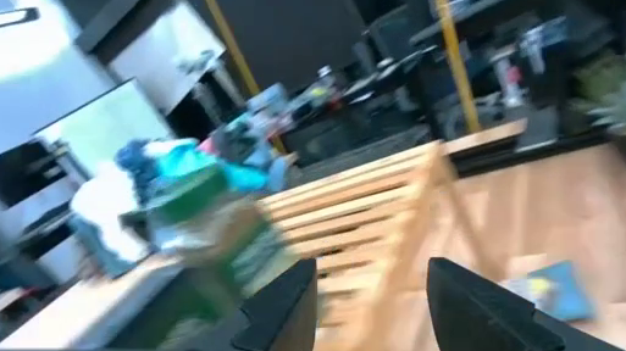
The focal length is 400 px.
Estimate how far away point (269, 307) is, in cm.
7.3
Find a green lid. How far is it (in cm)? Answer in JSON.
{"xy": [189, 195], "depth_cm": 20.1}
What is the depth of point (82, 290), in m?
1.404
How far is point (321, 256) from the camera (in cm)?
31.3
